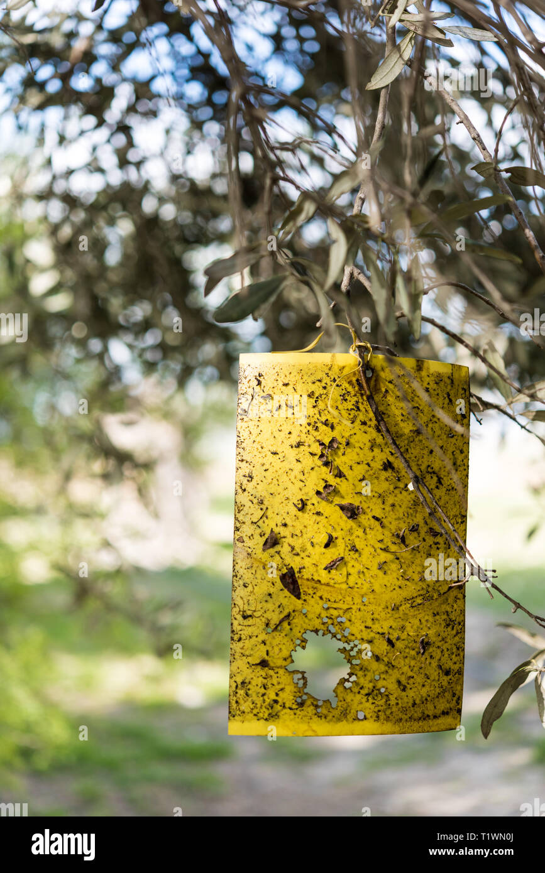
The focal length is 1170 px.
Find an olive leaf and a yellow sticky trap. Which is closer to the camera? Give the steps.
Olive leaf: at (380, 291), depth ~ 67.7 cm
Yellow sticky trap: at (347, 546), depth ~ 74.8 cm
Compare the depths: 67.7 < 74.8
Closer: olive leaf
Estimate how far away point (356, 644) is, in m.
0.74
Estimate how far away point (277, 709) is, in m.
0.75
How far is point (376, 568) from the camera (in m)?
0.75
